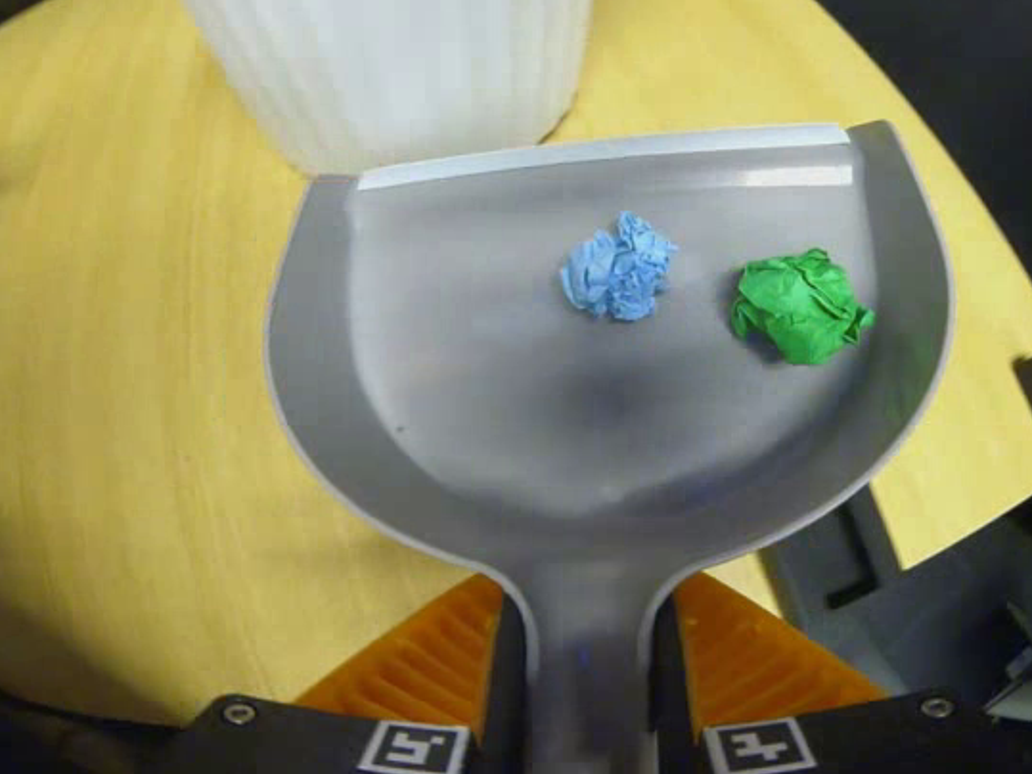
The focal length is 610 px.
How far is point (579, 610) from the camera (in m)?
0.113
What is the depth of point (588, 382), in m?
0.172
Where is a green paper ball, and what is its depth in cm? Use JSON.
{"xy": [799, 307], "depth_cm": 15.4}
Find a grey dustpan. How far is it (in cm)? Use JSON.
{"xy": [489, 405], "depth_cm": 17.3}
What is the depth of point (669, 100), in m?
0.297
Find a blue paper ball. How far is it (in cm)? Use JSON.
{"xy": [617, 267], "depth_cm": 17.6}
